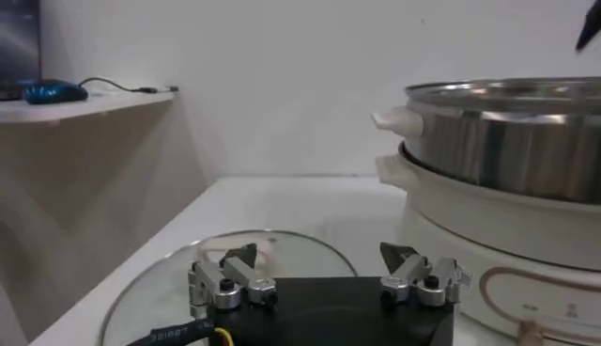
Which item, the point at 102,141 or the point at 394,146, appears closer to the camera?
the point at 394,146

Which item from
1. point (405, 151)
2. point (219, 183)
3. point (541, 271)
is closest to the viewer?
point (541, 271)

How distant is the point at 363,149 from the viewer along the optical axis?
0.718 metres

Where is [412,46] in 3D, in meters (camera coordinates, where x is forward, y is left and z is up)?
(0.632, -0.225, 0.266)

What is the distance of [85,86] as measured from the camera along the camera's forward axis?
2.061 feet

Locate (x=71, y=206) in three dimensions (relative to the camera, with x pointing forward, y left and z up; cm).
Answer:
(85.1, 64.6, -8.5)

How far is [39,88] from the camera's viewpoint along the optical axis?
0.477 metres

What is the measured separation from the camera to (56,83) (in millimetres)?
491

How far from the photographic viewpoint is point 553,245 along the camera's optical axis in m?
0.242

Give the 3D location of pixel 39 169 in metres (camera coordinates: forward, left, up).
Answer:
(0.823, 0.711, 0.017)

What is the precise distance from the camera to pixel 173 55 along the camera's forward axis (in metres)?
0.697

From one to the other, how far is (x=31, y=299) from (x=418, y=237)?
4.083ft

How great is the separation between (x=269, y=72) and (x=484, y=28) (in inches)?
17.51

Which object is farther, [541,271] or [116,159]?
[116,159]

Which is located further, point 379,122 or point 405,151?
point 405,151

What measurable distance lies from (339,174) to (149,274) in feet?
1.532

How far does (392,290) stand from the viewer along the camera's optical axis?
6.04 inches

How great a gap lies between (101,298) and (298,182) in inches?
17.10

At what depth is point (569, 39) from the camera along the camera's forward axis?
1.917 feet

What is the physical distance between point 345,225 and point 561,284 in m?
0.306

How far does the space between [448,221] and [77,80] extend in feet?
2.837

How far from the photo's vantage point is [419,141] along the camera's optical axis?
1.056 ft

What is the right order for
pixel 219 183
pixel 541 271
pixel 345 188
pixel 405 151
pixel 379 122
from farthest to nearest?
pixel 219 183 > pixel 345 188 > pixel 405 151 > pixel 379 122 > pixel 541 271
